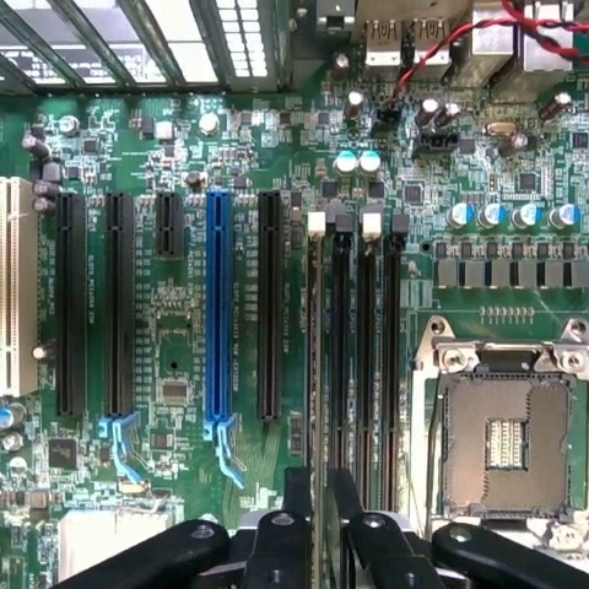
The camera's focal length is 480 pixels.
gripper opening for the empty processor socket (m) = 0.050
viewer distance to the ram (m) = 0.193
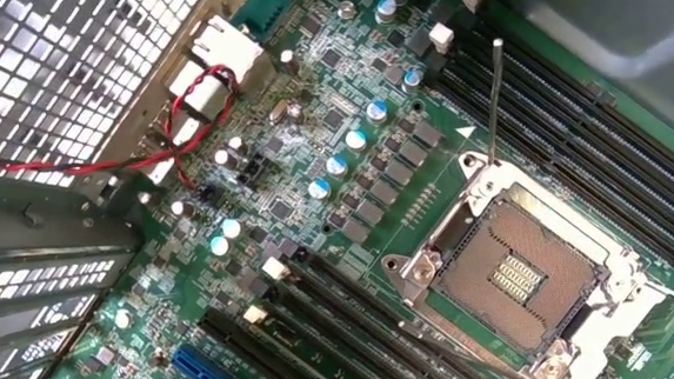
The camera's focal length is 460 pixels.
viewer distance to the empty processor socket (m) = 0.204
